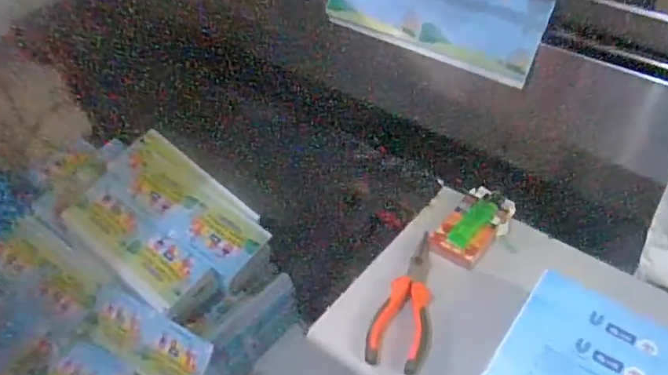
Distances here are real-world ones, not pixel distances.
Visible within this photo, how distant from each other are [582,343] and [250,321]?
2.682 feet

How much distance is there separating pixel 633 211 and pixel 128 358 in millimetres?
903

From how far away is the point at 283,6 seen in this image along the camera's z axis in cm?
96.7

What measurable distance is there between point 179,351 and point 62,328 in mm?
297

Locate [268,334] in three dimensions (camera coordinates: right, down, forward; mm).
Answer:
(-131, 308, 1114)

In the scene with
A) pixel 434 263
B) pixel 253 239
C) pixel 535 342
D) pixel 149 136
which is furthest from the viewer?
pixel 149 136

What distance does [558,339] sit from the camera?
40.4 cm

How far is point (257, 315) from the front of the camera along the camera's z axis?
1111 millimetres

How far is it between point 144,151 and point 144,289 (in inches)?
11.26

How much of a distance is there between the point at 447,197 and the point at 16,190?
1061 millimetres

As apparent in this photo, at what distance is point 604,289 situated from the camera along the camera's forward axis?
1.679 ft

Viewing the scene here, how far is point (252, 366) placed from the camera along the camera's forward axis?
3.638 feet

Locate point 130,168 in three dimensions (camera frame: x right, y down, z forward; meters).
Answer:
(-0.401, -0.037, 1.123)

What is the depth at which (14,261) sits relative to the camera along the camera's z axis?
1206mm

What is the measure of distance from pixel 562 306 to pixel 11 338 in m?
1.124

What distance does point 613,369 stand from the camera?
37.9cm

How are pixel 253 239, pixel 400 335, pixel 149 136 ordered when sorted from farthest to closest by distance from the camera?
pixel 149 136, pixel 253 239, pixel 400 335

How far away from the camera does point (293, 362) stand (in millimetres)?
1112

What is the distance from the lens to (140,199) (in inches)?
42.36

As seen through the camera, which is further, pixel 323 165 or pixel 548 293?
pixel 323 165

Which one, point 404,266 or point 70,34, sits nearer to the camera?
point 404,266

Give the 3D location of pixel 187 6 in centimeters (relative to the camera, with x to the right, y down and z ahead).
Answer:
(-27.2, -34.4, 106.5)

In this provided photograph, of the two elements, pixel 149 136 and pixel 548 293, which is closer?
pixel 548 293
